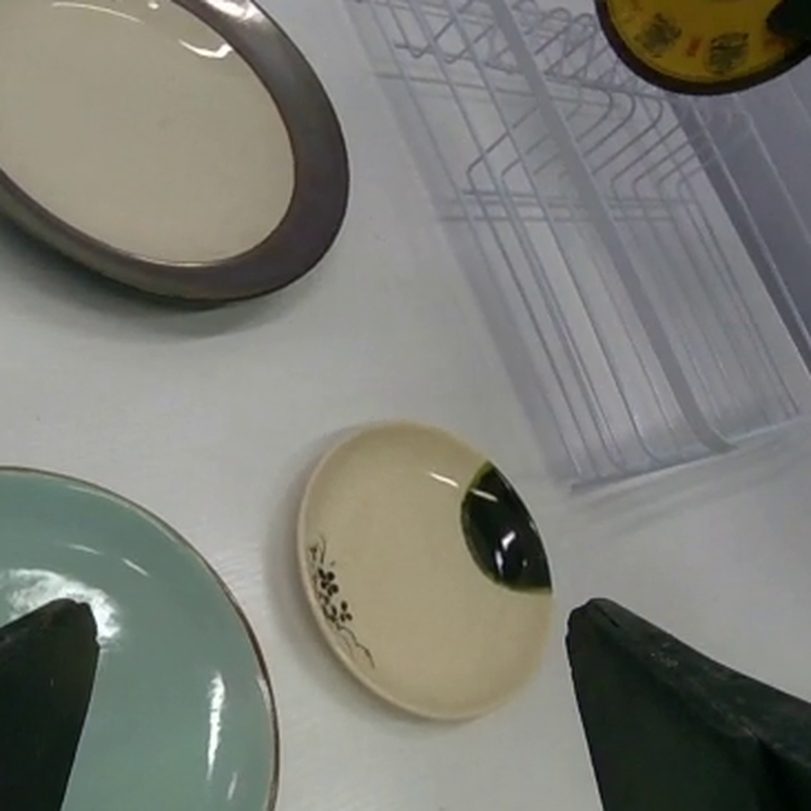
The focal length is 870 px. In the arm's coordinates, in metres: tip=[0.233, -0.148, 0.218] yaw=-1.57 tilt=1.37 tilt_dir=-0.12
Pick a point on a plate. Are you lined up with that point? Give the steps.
Plate: at (426, 572)
Going straight down, the gripper lands at: (52, 775)
Gap right in the image ≈ 0.168 m
Gap up in the image ≈ 0.113 m
Image right, in the arm's axes = (cos(yaw), sin(yaw)) = (cos(-1.57), sin(-1.57)) = (0.001, -1.000)
Image up, in the arm's axes = (-sin(yaw), cos(yaw)) = (1.000, 0.001)
Move = gap right × image right + gap up × image up = 0.168 × (0.001, -1.000) + 0.113 × (1.000, 0.001) = (0.113, -0.168) m
Target = tip + move = (0.233, -0.148) + (0.113, -0.168) = (0.346, -0.316) m
Distance to move = √(0.113² + (-0.168)²) = 0.202 m
Lined up (within 0.02 m)? 0.202 ≥ 0.02, so no
